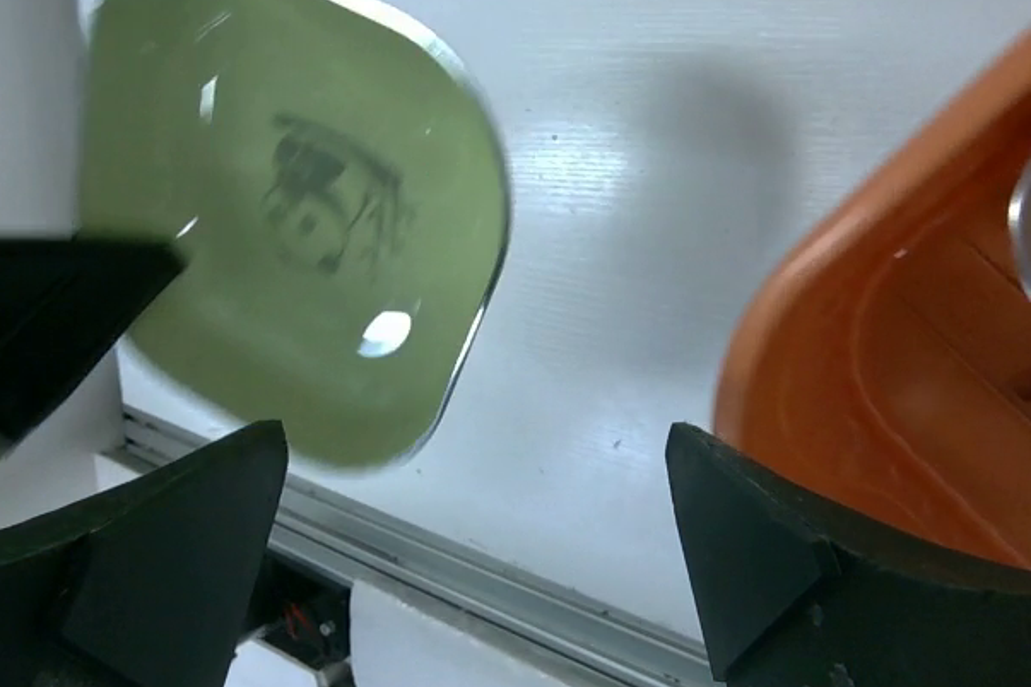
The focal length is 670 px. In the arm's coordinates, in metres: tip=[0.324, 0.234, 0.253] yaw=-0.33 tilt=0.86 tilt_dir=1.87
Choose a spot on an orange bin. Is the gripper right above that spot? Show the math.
Orange bin: at (877, 378)
Where the gripper would land: (752, 312)
Gap right in the image ≈ 0.061 m
Gap up in the image ≈ -0.023 m
Image right, in the arm's axes = (cos(yaw), sin(yaw)) = (cos(-0.33), sin(-0.33)) = (0.946, -0.324)
Image up, in the arm's axes = (-sin(yaw), cos(yaw)) = (0.324, 0.946)
Move = gap right · image right + gap up · image up = 0.061 · (0.946, -0.324) + (-0.023) · (0.324, 0.946) = (0.050, -0.042) m
Goal = tip + move = (0.324, 0.234) + (0.050, -0.042) = (0.374, 0.192) m
Length of the move = √(0.050² + (-0.042)²) = 0.065 m
Lined up (within 0.02 m)? 0.065 ≥ 0.02, so no
